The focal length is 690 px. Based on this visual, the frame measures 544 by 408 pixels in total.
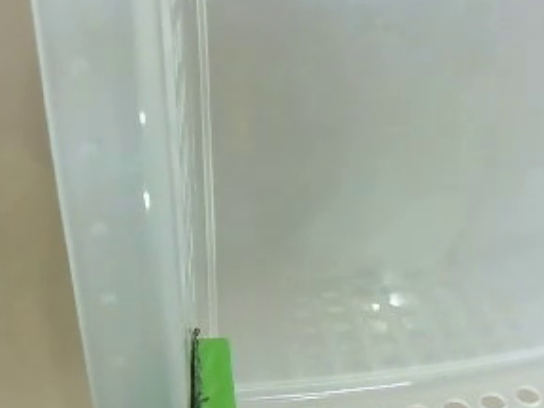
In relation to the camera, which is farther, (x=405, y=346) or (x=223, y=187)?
(x=405, y=346)

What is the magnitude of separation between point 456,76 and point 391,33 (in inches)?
0.89

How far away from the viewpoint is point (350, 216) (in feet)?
0.65

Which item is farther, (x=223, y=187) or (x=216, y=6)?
(x=223, y=187)

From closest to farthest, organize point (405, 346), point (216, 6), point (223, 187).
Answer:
point (216, 6) < point (223, 187) < point (405, 346)

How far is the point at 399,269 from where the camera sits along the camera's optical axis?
0.21 metres

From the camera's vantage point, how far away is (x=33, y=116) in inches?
6.98

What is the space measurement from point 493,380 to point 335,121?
105 mm

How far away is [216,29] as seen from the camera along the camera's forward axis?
17.0 centimetres

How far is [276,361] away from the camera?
22.2 cm

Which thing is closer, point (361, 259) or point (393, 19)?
point (393, 19)

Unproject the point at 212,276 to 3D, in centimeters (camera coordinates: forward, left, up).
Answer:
(20.9, 1.8, -2.2)

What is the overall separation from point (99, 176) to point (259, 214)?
0.390ft

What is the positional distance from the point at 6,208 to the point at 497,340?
0.17m

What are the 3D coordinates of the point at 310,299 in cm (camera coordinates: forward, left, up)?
(21.0, -1.2, -2.9)

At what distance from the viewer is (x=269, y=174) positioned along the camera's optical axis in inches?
7.49

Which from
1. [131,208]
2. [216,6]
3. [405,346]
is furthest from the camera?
[405,346]

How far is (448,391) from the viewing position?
0.21 metres

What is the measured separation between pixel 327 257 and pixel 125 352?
121 millimetres

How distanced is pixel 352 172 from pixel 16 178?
0.10 meters

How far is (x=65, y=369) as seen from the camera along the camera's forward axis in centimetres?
21.7

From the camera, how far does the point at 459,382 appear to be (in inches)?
8.62

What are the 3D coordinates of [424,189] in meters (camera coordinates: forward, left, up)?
(0.197, -0.045, 0.004)
